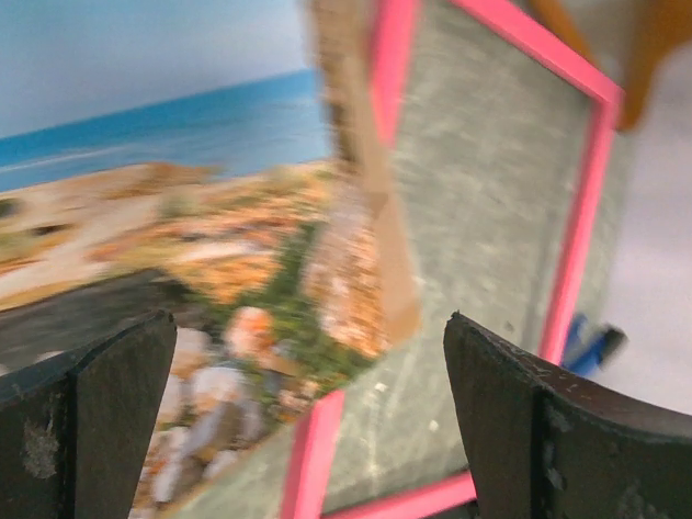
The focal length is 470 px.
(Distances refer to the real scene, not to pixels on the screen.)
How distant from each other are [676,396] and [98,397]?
0.87 m

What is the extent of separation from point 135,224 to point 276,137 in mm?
90

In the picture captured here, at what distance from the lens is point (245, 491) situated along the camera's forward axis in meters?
0.31

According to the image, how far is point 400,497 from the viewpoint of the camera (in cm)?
44.0

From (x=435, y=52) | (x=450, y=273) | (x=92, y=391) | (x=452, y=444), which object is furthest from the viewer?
(x=452, y=444)

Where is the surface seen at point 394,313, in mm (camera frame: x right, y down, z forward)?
(34, 39, 345)

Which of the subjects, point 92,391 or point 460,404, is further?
point 460,404

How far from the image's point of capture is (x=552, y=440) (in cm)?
8.0

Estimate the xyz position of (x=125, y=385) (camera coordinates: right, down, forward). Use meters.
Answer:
(-0.053, 0.030, 0.111)

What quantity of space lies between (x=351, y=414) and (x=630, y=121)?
20.19 inches

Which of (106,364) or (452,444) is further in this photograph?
(452,444)

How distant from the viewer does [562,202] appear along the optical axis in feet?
1.89

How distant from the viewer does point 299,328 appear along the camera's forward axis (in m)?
0.29

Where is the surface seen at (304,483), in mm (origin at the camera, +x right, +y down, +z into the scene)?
(-30, 160, 334)

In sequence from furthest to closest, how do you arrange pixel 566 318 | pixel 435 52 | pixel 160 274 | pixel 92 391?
1. pixel 566 318
2. pixel 435 52
3. pixel 160 274
4. pixel 92 391

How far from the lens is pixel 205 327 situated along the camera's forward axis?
248mm

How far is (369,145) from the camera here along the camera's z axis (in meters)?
0.30

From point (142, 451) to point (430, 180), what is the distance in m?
0.32

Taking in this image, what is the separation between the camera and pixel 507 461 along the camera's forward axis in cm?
9.8

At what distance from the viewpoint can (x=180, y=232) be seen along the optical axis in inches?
9.08

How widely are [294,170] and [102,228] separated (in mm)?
108

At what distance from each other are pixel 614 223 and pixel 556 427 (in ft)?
2.45

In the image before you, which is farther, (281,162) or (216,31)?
(281,162)
